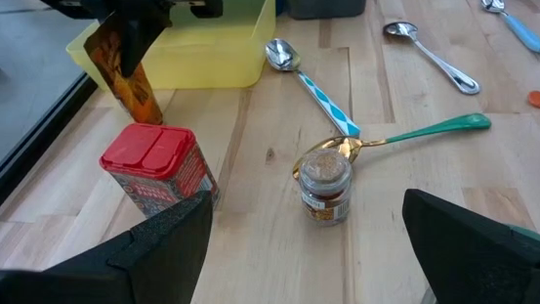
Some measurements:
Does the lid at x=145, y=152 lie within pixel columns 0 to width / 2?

yes

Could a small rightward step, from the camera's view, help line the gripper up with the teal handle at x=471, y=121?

yes

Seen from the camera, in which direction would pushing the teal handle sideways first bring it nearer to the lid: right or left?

left

